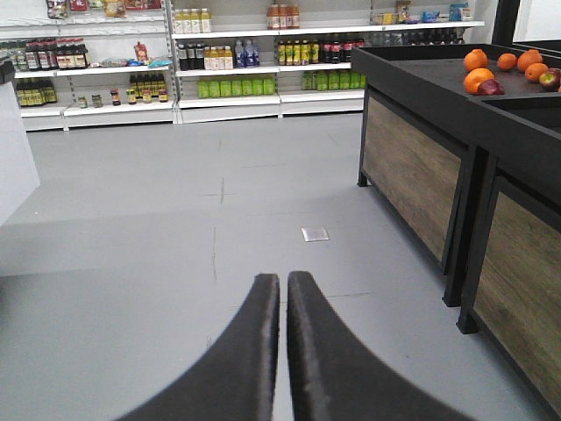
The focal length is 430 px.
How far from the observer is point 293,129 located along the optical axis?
365.6 centimetres

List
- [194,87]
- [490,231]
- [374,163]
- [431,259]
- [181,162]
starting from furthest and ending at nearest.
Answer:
1. [194,87]
2. [181,162]
3. [374,163]
4. [431,259]
5. [490,231]

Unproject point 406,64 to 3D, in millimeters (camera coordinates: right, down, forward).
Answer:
(624, -652, 2149)

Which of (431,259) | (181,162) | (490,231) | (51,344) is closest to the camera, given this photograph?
(490,231)

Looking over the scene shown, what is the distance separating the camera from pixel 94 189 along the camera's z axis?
2.620 m

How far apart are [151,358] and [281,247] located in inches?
30.01

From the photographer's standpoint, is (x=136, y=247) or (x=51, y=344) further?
(x=136, y=247)

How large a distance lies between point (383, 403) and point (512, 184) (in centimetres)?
118.1

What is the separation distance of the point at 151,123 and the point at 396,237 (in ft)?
8.938

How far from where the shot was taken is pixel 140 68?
3740 mm

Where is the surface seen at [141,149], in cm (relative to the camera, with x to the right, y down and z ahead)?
(-104.3, -35.8, 329.9)

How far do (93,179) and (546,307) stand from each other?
2.549m

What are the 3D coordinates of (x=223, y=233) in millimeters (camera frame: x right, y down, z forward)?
(-268, 179, 2096)

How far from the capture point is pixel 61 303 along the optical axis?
5.454 ft

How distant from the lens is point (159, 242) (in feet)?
6.709

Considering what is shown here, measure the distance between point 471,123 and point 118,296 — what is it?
4.495 feet

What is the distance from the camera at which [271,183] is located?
264.1 cm

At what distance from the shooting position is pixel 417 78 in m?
1.494

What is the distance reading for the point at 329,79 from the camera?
413.8 cm

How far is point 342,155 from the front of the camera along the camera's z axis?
3052 mm

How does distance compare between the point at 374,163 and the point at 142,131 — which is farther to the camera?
the point at 142,131

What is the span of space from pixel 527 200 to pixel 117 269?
153.8 cm

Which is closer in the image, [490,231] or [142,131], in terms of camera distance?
[490,231]
